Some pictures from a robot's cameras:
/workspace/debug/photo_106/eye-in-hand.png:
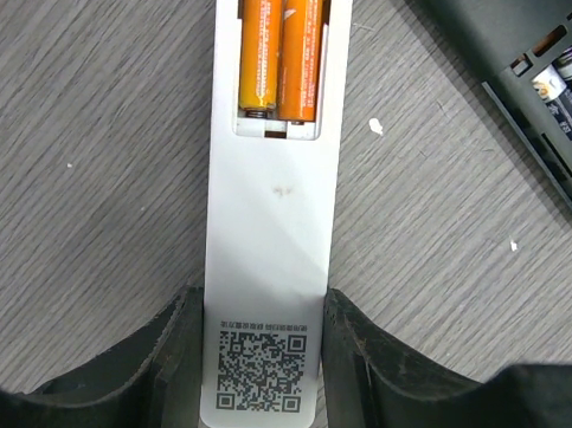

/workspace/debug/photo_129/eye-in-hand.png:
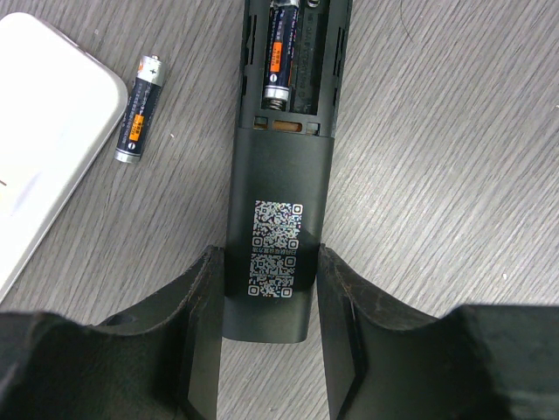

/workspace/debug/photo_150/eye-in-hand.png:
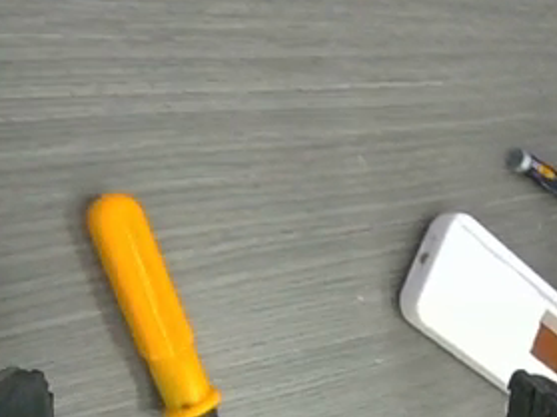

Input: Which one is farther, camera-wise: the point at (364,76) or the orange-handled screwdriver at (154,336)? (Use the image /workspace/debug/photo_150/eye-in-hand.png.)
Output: the point at (364,76)
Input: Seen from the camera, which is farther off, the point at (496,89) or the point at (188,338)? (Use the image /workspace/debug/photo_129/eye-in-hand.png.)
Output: the point at (496,89)
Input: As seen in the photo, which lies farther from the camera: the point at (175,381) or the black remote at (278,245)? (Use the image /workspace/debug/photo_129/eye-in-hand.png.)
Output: the black remote at (278,245)
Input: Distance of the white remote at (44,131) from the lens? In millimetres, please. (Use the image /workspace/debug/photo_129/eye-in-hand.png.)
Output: 124 millimeters
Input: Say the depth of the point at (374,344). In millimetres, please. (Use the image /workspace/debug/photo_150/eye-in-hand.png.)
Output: 298 millimeters
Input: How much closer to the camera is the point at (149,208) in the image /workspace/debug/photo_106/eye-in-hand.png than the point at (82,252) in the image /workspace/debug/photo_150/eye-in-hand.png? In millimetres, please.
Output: 96 millimeters
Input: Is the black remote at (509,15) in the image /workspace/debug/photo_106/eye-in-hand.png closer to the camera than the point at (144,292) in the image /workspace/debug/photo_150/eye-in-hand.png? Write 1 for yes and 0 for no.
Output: 1
